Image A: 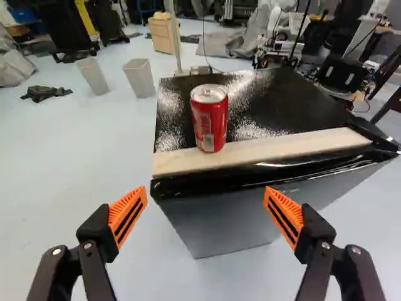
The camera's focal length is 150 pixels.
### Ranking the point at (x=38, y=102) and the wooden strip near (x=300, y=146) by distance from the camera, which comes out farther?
The farther one is the point at (x=38, y=102).

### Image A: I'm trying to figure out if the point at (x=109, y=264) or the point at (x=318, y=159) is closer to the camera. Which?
The point at (x=318, y=159), by the look of it.

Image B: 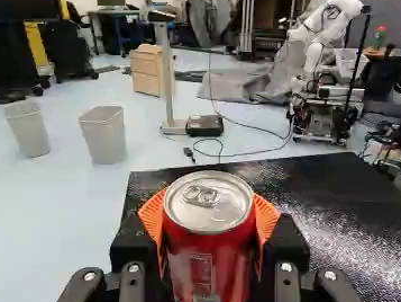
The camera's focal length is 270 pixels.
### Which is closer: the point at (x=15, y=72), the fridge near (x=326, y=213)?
The fridge near (x=326, y=213) sits closer.

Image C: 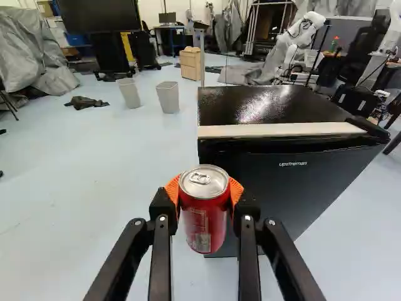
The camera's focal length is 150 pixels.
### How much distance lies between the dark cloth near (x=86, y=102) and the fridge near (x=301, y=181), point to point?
About 313.2 cm apart.

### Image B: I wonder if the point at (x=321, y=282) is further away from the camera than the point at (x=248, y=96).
No.

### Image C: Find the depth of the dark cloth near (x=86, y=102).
It's 240.8 cm away.

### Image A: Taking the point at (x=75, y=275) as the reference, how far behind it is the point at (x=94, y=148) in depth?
It's 130.3 cm farther away.

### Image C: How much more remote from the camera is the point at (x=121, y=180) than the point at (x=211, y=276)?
Approximately 49.3 cm.

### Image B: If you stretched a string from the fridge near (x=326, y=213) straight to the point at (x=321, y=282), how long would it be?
~31.3 cm

